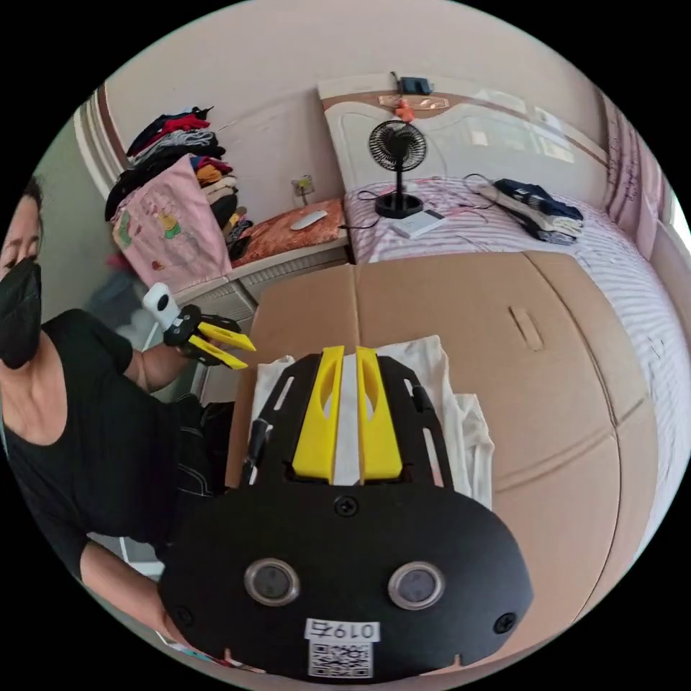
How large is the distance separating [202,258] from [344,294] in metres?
1.109

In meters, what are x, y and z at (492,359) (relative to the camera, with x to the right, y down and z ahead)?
(0.347, 0.017, 0.410)

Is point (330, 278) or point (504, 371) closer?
point (504, 371)

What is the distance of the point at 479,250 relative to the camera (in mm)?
633

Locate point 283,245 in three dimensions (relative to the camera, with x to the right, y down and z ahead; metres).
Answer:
(-0.364, -0.611, 1.035)

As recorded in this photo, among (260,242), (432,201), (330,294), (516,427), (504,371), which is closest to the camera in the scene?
(516,427)

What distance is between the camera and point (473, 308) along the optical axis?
19.60 inches

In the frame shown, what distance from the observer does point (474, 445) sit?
329mm

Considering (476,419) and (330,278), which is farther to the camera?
(330,278)

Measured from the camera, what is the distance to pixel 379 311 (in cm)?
55.9

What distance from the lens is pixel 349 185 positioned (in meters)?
1.074

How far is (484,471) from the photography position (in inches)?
11.72

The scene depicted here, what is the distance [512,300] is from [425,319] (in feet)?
0.999

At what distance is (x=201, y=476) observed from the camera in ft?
1.382

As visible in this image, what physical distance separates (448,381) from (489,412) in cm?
11.1

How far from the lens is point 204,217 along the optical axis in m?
0.840

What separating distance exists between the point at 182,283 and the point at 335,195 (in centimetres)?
137.2

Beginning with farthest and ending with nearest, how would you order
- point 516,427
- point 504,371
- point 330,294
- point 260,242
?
point 260,242 > point 330,294 > point 504,371 > point 516,427

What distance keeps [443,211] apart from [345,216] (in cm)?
55.8

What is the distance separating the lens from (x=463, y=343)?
17.75 inches

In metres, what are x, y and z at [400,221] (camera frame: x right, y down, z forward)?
(0.243, -0.592, 0.791)

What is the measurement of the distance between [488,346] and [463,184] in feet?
3.988

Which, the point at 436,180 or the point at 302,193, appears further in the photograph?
the point at 302,193
